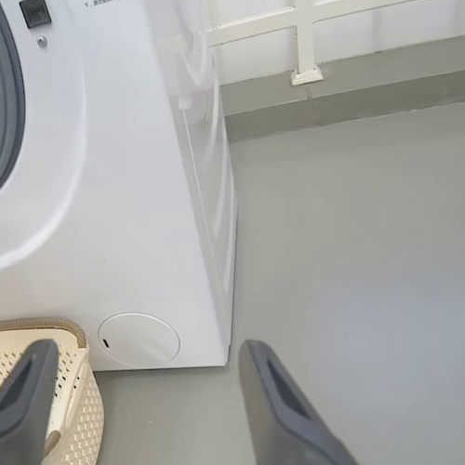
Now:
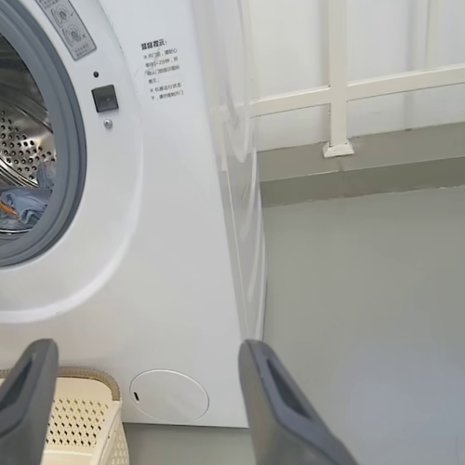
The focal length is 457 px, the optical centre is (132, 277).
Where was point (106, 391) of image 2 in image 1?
[71, 339]
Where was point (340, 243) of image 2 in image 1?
[312, 174]
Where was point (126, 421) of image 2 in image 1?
[97, 369]
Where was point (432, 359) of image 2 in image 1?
[406, 283]
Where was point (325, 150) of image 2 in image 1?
[293, 77]
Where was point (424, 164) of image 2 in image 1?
[395, 86]
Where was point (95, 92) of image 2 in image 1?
[23, 5]
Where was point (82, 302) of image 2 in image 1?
[38, 248]
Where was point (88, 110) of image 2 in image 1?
[18, 27]
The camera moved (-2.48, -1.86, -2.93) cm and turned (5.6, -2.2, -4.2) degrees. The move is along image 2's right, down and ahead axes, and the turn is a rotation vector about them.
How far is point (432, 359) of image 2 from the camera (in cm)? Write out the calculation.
Match in image 1: (406, 283)
Lens distortion: too large to triangulate
Depth ~ 62.0 cm
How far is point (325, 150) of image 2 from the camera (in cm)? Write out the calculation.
Match in image 1: (293, 77)
Lens distortion: small
Without the rotation = (293, 77) rotated by (-5.6, 2.2, 4.2) degrees = (319, 138)
Parallax in y = 138 - 150 = -12 px
Pixels from centre = 138 - 277 = -139 px
Depth = (focal length * move down - pixels from centre * move ahead) / parallax = (457 * (-1.86) - (-139) * (-2.93)) / (-12) = (-850.02 - 407.27) / (-12) = -1257.29 / (-12) = 104.8 cm
